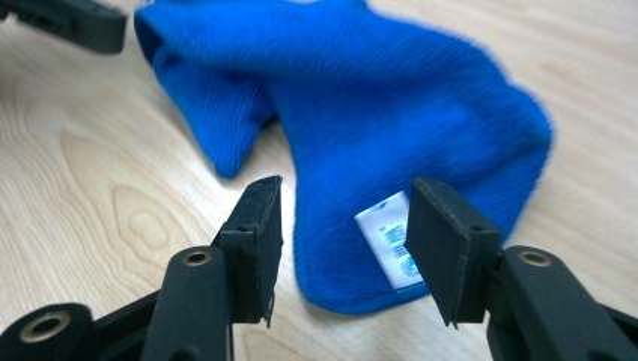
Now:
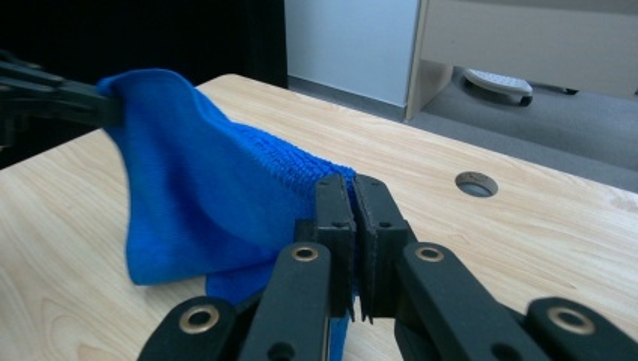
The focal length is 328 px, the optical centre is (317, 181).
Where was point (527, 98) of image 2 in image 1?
out of view
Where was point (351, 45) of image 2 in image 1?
out of view
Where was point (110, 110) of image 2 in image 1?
moved
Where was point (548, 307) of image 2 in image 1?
on the gripper
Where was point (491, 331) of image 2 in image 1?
on the gripper
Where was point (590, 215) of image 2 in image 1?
out of view
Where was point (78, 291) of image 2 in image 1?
[63, 72]
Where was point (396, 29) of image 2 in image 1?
out of view
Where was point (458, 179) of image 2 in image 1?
out of view
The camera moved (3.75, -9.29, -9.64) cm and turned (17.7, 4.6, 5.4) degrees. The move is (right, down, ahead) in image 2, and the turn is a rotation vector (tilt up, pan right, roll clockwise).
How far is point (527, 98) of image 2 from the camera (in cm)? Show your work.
Match in image 1: out of view, so can't triangulate
Estimated depth ≈ 171.2 cm
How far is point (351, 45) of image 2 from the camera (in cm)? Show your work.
Match in image 1: out of view, so can't triangulate
Estimated depth ≈ 163.0 cm
